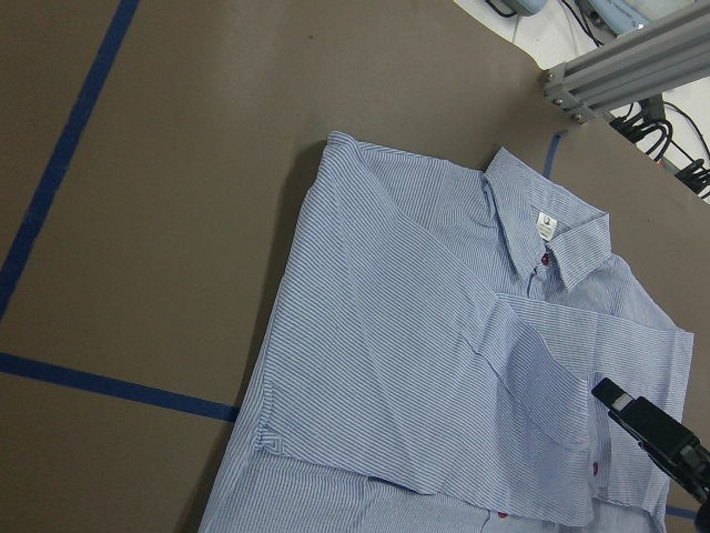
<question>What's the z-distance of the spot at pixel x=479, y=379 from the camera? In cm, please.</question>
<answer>Estimated at 45.3 centimeters.</answer>
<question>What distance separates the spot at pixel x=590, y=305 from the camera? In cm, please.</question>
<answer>It's roughly 54.8 centimeters from the lens.</answer>
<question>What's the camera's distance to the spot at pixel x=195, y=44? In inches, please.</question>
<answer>Its depth is about 13.8 inches.</answer>
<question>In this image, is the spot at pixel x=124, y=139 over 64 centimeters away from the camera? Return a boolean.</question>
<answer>false</answer>
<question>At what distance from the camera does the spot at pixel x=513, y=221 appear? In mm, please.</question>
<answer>It's 487 millimeters away.</answer>
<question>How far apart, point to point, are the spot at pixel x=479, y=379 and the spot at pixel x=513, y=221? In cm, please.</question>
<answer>It's about 15.1 centimeters.</answer>
